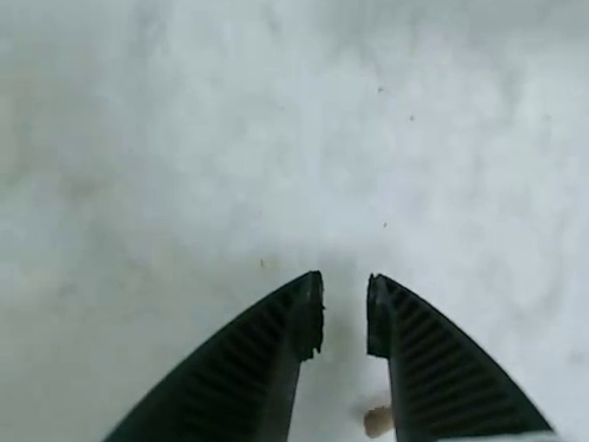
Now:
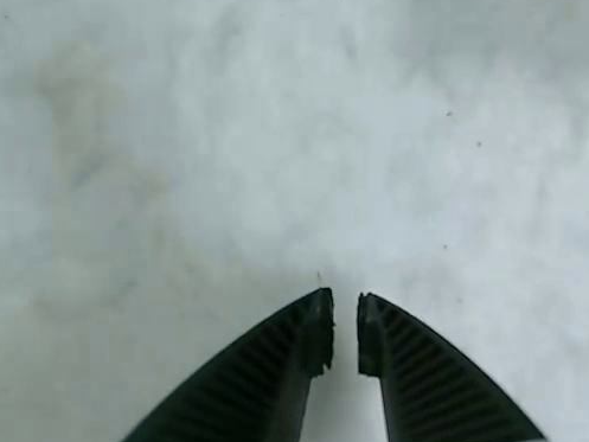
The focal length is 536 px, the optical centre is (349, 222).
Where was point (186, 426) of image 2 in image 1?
on the gripper
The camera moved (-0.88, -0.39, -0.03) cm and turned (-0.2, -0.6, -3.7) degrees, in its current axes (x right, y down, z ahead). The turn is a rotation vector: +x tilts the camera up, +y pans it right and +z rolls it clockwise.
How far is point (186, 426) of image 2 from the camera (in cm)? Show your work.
Match in image 1: it moves with the camera, so can't triangulate
Depth: about 8.8 cm
